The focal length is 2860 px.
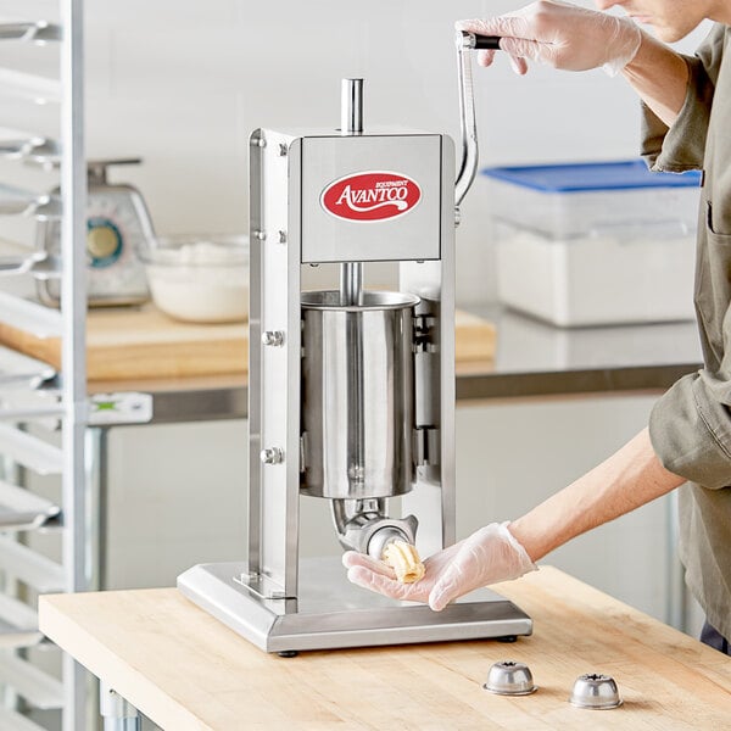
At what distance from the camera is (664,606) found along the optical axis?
6.08 metres

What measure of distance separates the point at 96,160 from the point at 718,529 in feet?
8.25

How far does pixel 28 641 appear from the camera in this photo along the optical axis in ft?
15.8

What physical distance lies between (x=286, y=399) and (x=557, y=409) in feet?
11.2

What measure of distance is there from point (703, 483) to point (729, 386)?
0.51 feet

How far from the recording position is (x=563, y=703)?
2579 mm

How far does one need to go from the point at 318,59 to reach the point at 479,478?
1.07 metres

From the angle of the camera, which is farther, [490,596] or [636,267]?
[636,267]

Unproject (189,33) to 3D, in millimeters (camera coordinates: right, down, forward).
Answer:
(-337, -635, 5475)

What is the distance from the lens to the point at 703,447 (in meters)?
2.70

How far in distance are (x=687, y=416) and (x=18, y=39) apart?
231cm

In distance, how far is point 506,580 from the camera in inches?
115

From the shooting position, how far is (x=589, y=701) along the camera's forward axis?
255 cm

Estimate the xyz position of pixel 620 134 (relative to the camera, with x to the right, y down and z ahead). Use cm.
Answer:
(54, -49, 604)

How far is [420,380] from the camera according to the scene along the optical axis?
303 centimetres

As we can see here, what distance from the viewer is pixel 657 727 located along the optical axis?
2.47 meters

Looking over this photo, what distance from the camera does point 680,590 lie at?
19.7 feet

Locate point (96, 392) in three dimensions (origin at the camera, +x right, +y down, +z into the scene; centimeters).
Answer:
(-46, 5, 490)

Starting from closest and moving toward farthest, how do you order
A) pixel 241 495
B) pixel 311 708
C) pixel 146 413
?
pixel 311 708, pixel 146 413, pixel 241 495

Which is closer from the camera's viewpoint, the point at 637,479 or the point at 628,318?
the point at 637,479

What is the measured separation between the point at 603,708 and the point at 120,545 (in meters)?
3.12

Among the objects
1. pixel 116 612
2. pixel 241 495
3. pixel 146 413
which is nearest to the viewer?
pixel 116 612
